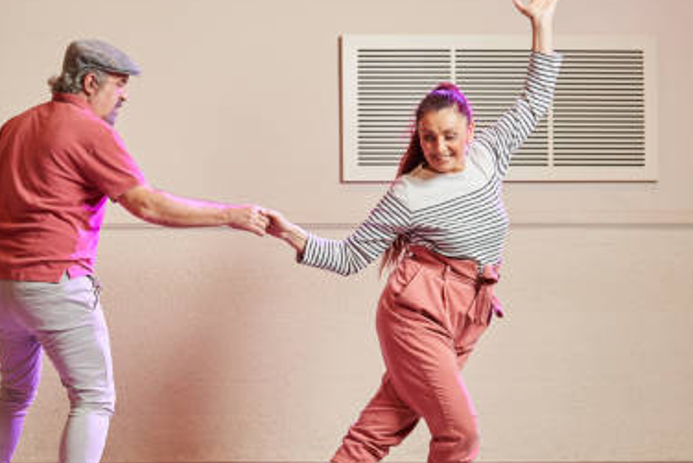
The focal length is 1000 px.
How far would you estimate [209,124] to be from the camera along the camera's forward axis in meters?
3.78

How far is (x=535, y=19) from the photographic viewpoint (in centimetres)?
281

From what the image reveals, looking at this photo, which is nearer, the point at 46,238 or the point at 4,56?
the point at 46,238

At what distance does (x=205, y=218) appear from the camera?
8.77 ft

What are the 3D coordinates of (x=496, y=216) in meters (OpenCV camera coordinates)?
(0.40, -0.04, 2.68)

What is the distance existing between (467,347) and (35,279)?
3.82 ft

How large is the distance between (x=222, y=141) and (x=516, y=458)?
1644 millimetres

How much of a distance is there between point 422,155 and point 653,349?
162 centimetres

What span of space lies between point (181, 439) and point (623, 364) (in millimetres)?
1711

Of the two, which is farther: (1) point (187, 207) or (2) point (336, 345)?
(2) point (336, 345)

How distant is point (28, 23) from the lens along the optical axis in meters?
3.73

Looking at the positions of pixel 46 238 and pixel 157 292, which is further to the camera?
pixel 157 292

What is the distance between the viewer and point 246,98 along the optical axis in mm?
3791

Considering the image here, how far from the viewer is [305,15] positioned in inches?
151

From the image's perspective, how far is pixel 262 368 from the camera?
3765 mm

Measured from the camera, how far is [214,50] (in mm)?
3791

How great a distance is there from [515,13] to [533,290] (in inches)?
42.2

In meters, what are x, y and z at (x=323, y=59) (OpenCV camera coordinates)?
(-0.09, -0.65, 3.83)

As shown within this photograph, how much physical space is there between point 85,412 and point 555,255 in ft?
6.50

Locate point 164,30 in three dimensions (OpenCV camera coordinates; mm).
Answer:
(-687, -760, 3777)

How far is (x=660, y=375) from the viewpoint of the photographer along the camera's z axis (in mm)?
3890
